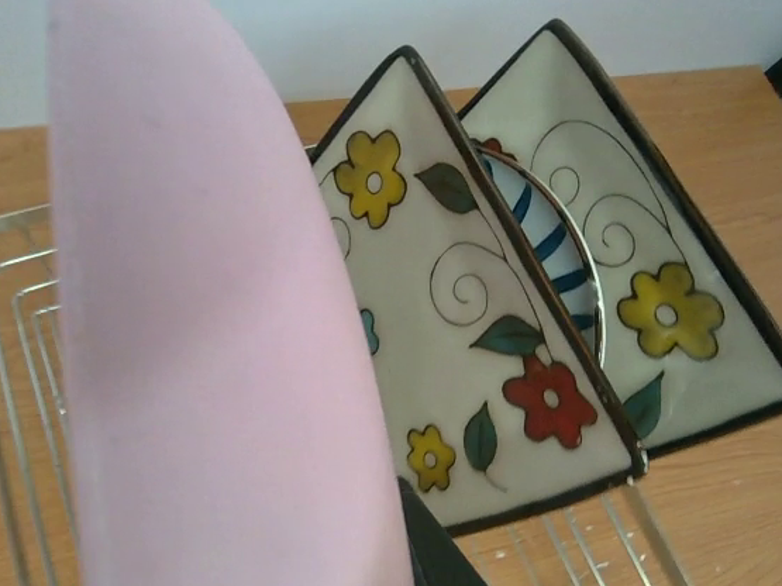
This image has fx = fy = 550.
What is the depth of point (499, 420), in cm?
24.7
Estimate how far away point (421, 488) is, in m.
0.287
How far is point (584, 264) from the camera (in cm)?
27.5
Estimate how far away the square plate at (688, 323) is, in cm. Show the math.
Real size ≈ 21.0 cm
Edge pixels: (518, 52), (735, 427)
Size in the image = √((735 - 518)² + (427 - 52)²) = 433 px
Distance from the camera = focal length × real size / size in the image = 550 × 21.0 / 433 = 26.7 cm
